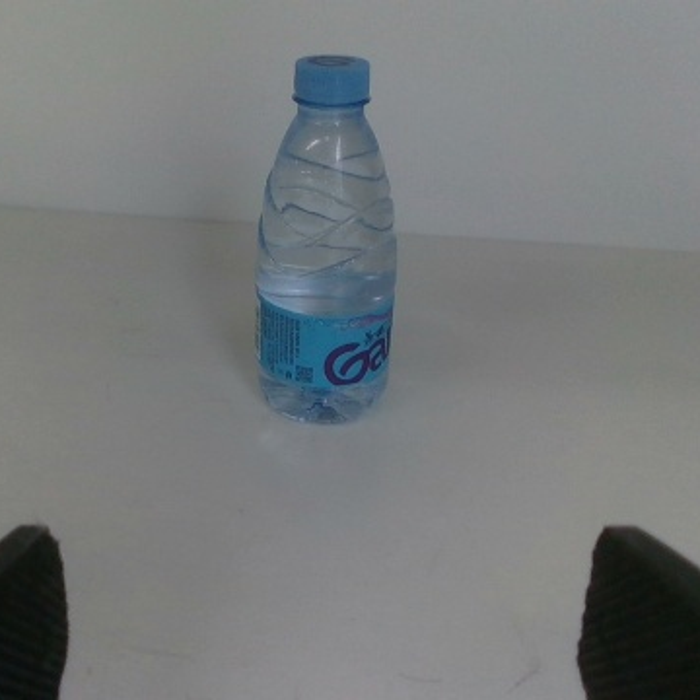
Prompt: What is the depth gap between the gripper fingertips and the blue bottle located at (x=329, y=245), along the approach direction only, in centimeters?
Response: Estimated 27.0 cm.

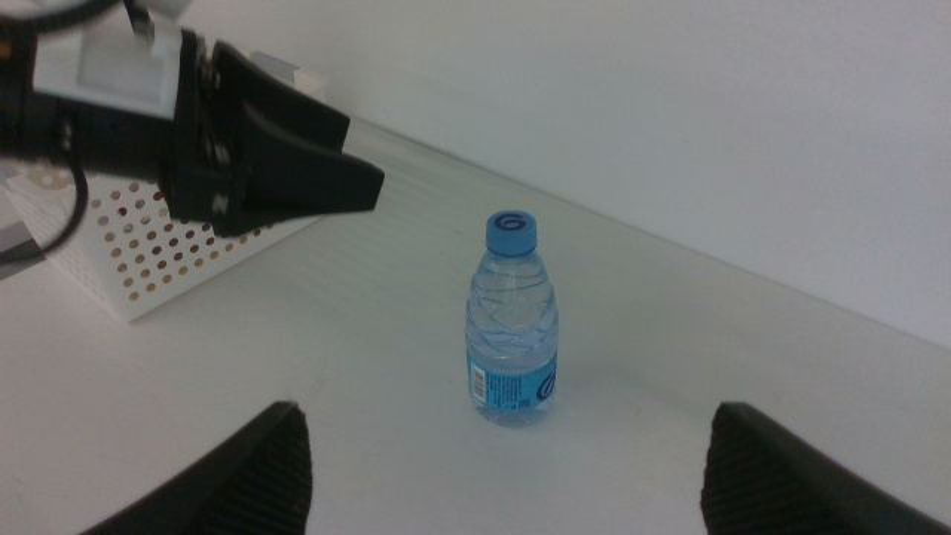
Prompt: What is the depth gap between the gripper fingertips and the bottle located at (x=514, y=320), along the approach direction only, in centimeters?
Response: Estimated 29.8 cm.

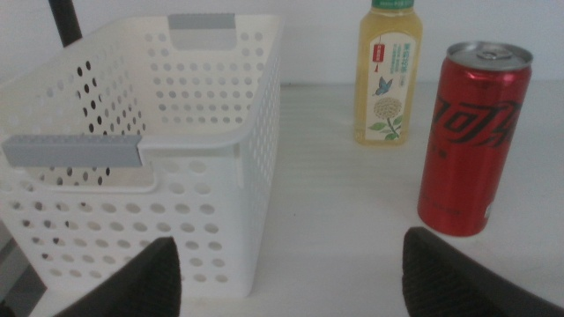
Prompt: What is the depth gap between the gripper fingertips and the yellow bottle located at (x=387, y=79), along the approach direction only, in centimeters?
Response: Estimated 31.6 cm.

